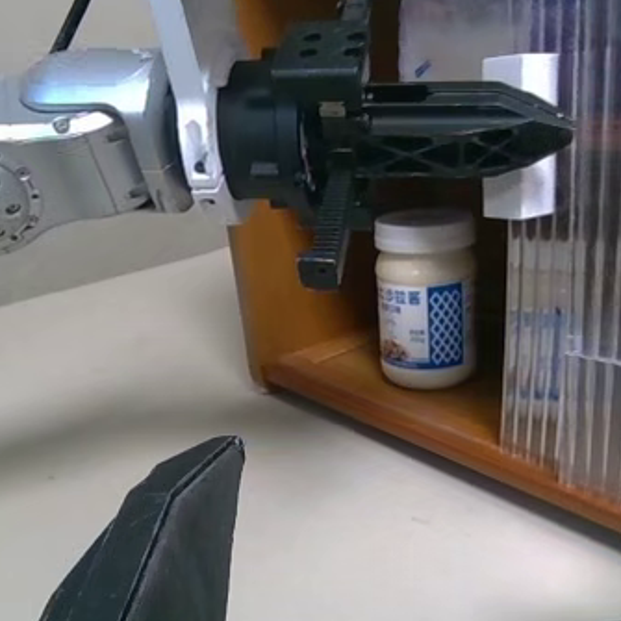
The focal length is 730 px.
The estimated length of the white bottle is 9 centimetres.
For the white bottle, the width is 5 centimetres.
